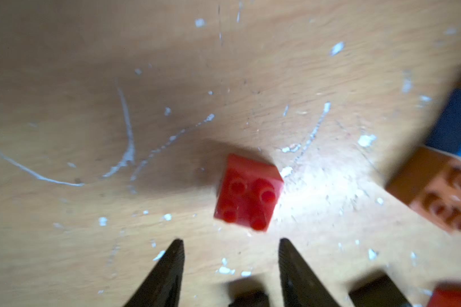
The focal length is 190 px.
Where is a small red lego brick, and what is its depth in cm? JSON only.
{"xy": [247, 193], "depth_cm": 10.3}
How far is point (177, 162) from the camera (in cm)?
12.0
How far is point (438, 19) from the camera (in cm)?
9.8
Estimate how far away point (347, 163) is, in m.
0.119
